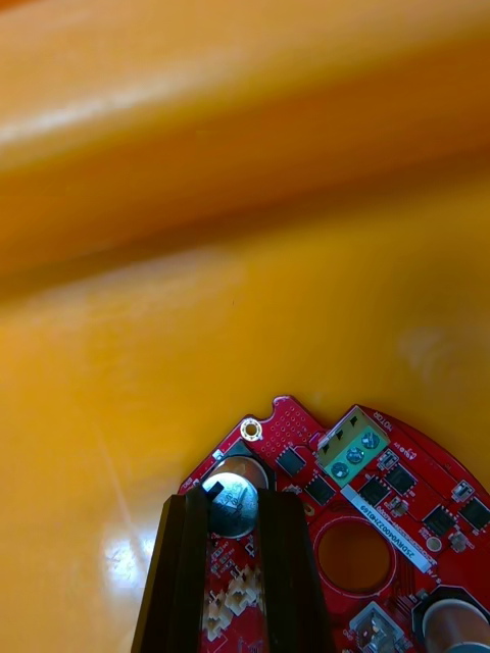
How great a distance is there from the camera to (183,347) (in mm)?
111

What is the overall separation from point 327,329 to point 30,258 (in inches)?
3.26

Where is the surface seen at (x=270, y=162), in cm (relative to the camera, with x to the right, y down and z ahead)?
(0.9, -3.9, 10.1)

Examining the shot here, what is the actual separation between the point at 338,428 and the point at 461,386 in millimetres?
35

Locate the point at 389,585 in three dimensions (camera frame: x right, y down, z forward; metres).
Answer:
(0.042, 0.072, 0.106)

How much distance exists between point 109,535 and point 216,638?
0.138 ft

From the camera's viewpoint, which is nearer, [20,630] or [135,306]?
[135,306]

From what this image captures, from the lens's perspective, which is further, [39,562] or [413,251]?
[39,562]

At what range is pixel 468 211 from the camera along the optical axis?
10.0 centimetres

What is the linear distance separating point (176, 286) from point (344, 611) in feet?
0.33

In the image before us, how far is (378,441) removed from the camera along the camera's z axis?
0.359ft

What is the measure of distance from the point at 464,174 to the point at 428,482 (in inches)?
3.18

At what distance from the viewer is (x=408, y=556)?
0.11m

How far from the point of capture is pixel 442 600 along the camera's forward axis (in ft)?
0.34

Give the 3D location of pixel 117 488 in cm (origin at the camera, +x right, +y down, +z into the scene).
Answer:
(-3.5, 5.1, 11.9)

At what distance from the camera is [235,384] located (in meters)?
0.11

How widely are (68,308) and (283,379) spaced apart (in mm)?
62

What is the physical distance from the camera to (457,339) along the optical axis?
10.6 centimetres

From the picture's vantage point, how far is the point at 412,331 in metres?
0.11

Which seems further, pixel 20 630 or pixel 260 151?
pixel 20 630

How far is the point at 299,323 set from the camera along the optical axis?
0.353 feet
